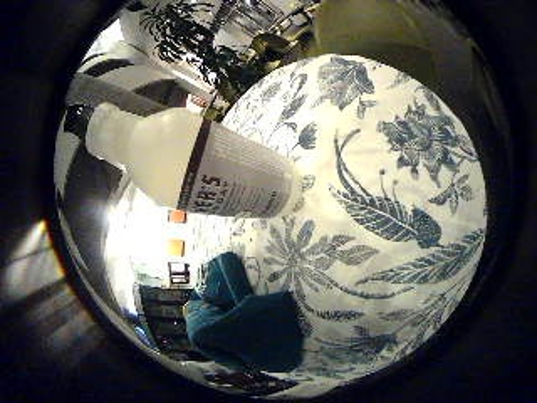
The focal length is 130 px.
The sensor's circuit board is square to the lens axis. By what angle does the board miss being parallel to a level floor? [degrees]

48

